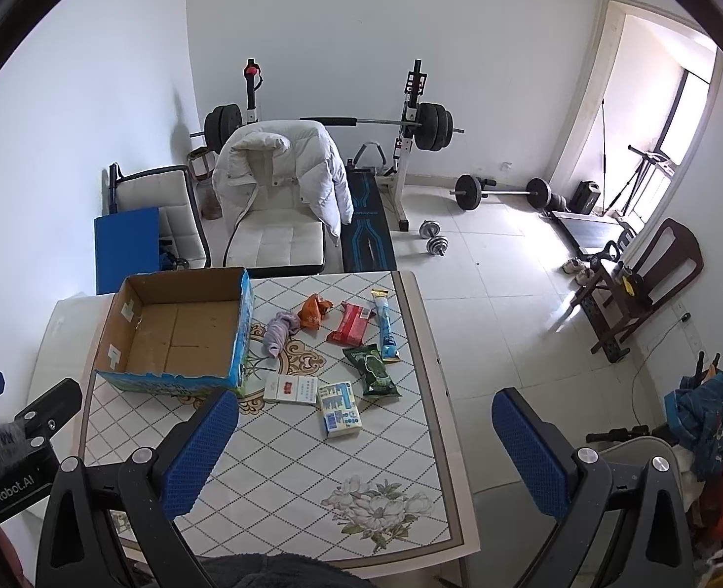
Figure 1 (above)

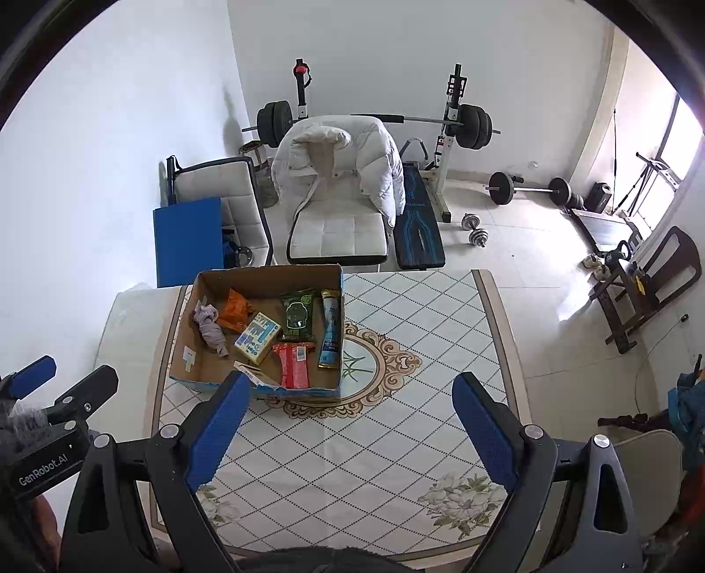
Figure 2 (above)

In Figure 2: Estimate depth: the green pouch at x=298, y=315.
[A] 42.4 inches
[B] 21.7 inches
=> B
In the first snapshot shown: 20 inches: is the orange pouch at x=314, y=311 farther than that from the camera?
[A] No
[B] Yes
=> B
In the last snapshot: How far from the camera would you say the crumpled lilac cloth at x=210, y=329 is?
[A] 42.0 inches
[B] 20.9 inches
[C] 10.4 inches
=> B
